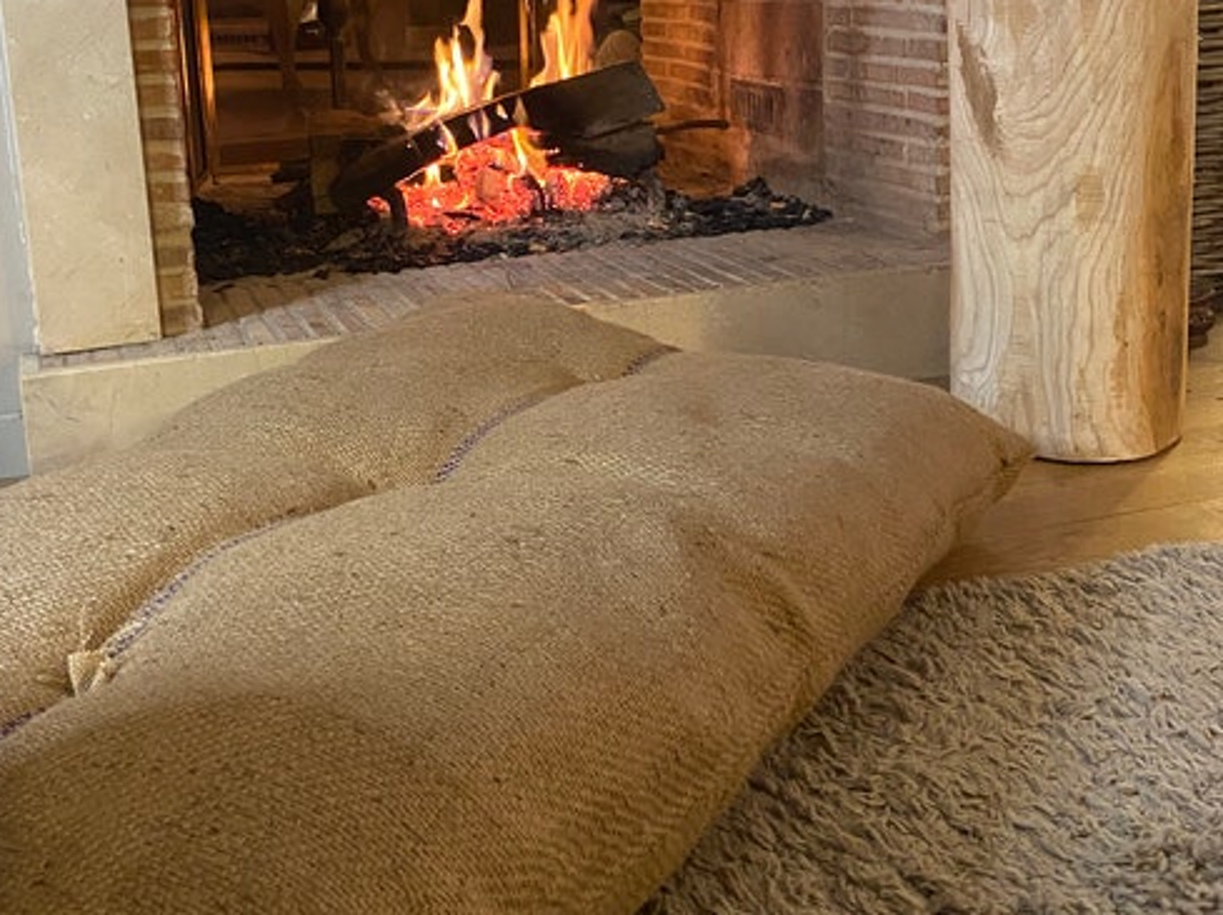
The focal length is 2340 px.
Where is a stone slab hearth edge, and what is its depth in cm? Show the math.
Location: (606, 283)
Opposite edges: (28, 381), (944, 276)
Apparent size = √((944 - 28)² + (381 - 276)²) = 922 px
Real size ≈ 100.5 cm
Distance from the camera = focal length × real size / apparent size = 2340 × 100.5 / 922 = 255.1 cm
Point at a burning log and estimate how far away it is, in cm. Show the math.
Location: (543, 111)
Opposite edges: (333, 183), (661, 103)
Apparent size = √((661 - 333)² + (183 - 103)²) = 338 px
Real size ≈ 41.8 cm
Distance from the camera = focal length × real size / apparent size = 2340 × 41.8 / 338 = 289.4 cm
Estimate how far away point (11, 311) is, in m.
2.488
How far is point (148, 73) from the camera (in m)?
2.450
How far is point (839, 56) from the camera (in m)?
2.832
